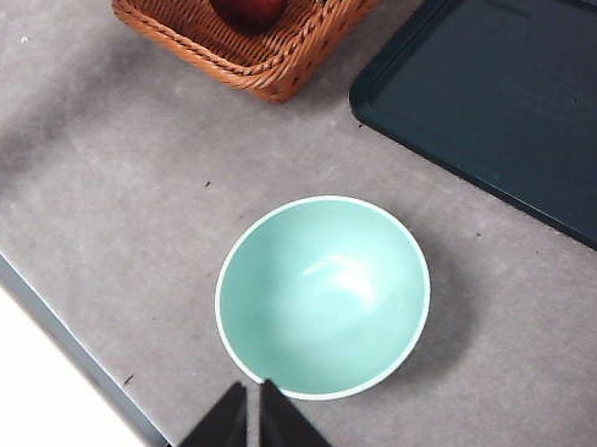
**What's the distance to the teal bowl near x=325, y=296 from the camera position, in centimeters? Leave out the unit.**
35.9

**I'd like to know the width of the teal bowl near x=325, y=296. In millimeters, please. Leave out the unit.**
119

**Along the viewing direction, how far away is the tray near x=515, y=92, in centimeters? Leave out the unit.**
37.3

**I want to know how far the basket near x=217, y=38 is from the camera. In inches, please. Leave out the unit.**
18.7

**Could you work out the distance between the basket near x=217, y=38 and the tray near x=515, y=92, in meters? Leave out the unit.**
0.244

